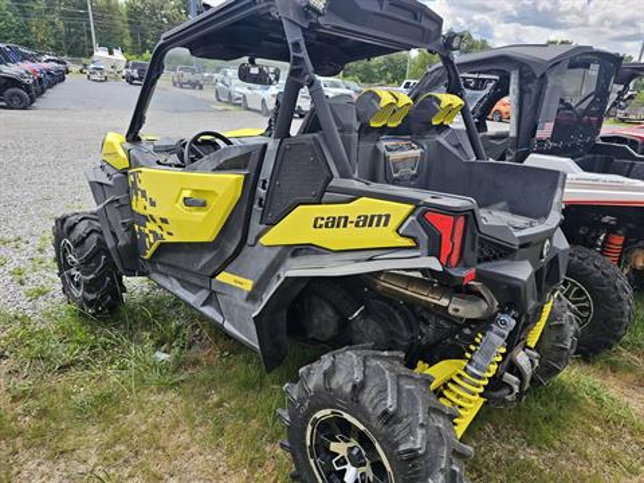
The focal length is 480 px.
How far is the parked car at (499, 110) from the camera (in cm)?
538.5
